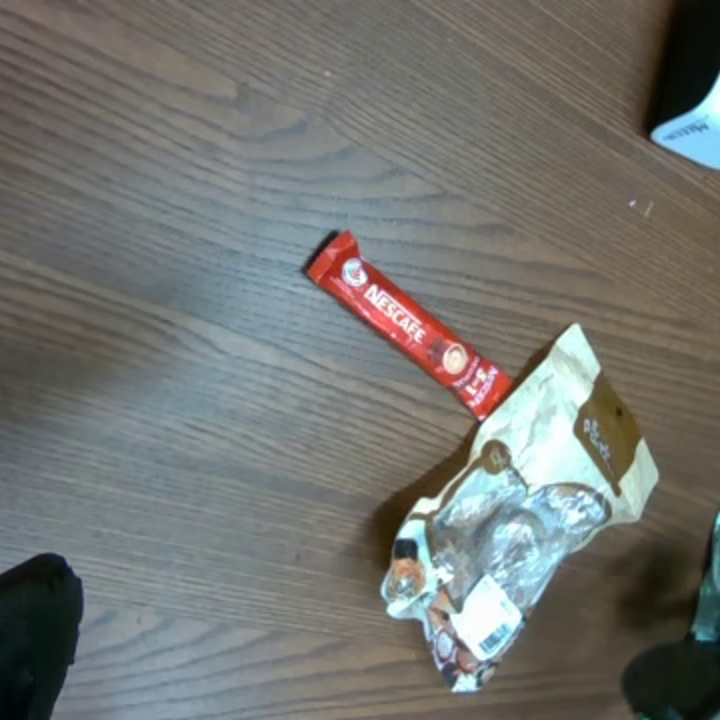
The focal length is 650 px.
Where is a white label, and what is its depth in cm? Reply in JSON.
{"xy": [489, 619], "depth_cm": 41.9}
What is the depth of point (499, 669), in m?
0.465
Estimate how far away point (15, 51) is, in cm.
29.3
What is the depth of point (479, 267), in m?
0.414
